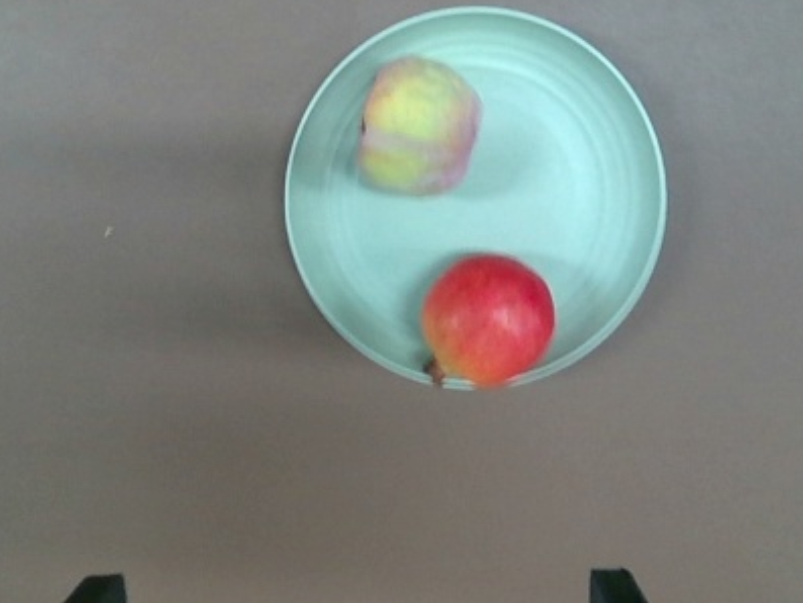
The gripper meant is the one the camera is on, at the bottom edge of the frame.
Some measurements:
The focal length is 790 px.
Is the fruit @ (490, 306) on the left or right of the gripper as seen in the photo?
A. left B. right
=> B
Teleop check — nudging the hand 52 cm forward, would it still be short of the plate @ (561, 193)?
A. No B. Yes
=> A
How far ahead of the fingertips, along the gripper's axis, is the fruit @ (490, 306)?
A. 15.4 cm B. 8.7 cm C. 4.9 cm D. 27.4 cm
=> D
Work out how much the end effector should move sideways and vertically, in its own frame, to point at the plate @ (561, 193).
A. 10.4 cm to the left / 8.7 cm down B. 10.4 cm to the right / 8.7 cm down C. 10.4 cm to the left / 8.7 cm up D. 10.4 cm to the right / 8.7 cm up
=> D
